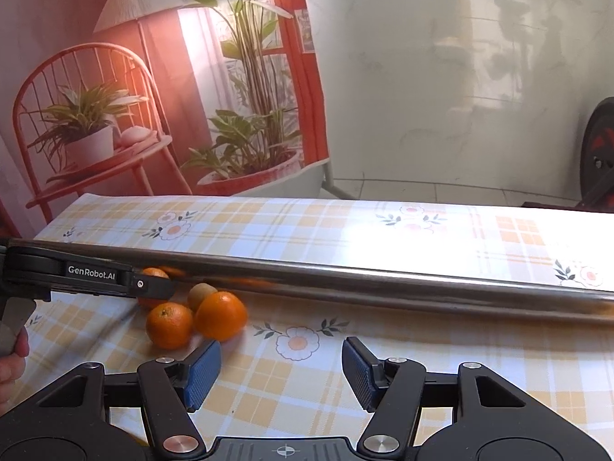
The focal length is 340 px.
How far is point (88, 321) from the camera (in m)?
0.293
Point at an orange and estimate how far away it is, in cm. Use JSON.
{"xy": [222, 315], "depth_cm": 23.7}
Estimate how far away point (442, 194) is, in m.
1.204
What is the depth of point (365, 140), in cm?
122.7
